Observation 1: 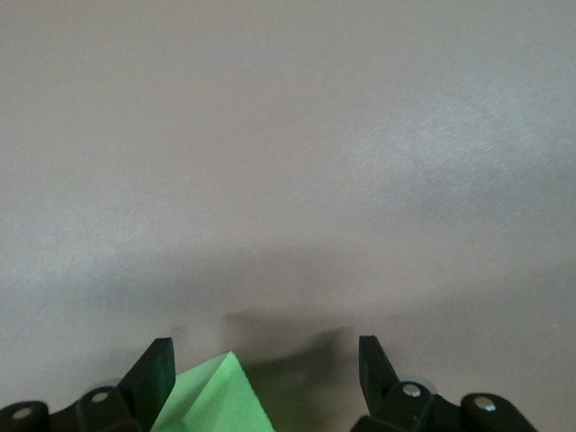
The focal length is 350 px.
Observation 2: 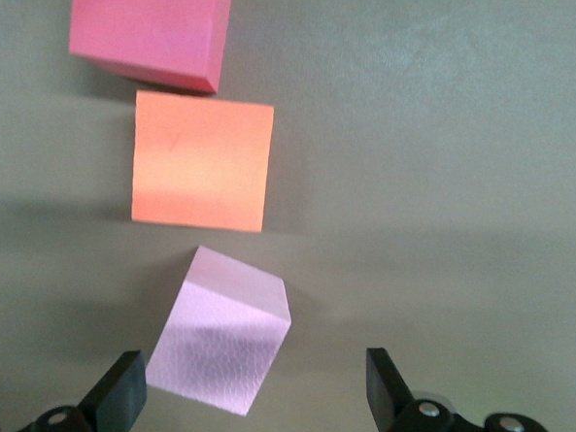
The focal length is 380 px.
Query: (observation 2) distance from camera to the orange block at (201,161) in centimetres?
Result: 17.4
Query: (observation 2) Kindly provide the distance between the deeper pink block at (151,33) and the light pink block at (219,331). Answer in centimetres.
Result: 14.2
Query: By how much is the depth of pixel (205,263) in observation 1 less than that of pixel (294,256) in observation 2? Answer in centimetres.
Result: 6.8
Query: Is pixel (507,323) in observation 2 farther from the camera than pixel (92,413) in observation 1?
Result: yes
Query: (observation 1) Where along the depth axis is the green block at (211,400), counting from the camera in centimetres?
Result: 14.2
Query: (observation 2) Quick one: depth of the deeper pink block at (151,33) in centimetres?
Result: 16.0
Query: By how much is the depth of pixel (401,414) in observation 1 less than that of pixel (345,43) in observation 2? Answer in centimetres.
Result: 13.2
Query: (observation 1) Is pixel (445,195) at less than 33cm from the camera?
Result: yes
